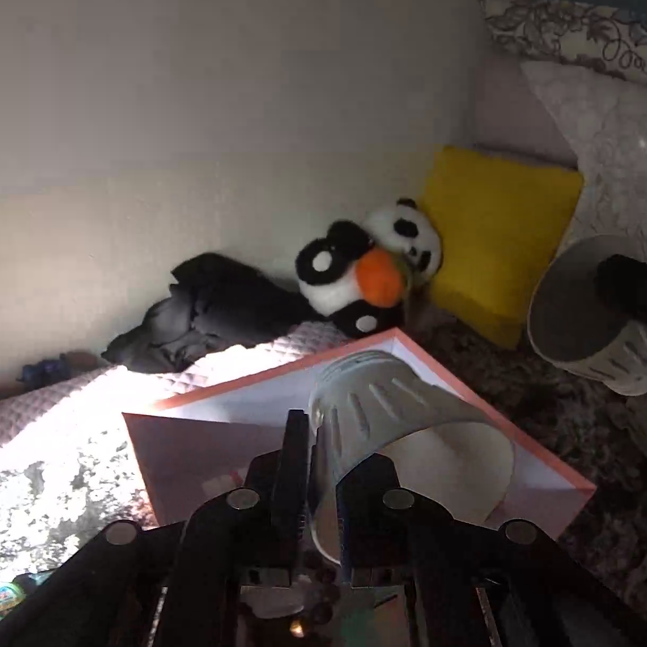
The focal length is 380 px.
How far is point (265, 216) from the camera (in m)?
0.69
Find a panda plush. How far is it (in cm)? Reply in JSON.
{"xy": [356, 274], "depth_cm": 63.3}
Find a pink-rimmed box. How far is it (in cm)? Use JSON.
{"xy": [197, 437], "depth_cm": 38.0}
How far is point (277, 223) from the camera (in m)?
0.71
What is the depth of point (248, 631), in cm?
24.1
